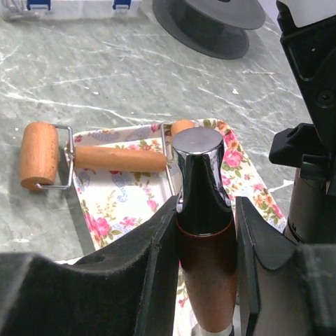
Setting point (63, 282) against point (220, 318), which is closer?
point (63, 282)

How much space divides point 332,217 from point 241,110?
353mm

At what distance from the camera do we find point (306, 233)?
152mm

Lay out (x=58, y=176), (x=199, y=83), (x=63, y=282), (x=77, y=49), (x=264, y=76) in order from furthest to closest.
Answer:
(x=264, y=76) → (x=199, y=83) → (x=77, y=49) → (x=58, y=176) → (x=63, y=282)

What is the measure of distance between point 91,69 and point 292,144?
0.338m

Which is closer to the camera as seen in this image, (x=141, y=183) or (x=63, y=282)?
(x=63, y=282)

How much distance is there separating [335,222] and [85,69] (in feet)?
1.204

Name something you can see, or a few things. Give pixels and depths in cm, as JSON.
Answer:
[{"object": "floral tray", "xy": [117, 203], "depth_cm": 31.6}, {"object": "chrome cap", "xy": [200, 168], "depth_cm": 9.7}]

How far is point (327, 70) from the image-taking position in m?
0.082

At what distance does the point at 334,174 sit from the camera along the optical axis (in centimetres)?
10.1

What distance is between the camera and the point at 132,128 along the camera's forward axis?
35.9 cm

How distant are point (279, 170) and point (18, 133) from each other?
0.321 meters

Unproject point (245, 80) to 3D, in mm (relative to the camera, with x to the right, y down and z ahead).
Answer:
(136, -154, 519)

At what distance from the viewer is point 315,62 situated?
82 millimetres

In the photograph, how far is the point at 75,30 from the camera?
0.450 metres

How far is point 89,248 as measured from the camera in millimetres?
288

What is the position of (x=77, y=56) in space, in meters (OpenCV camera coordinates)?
(-0.115, -0.146, 0.421)

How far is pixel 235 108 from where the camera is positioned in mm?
467
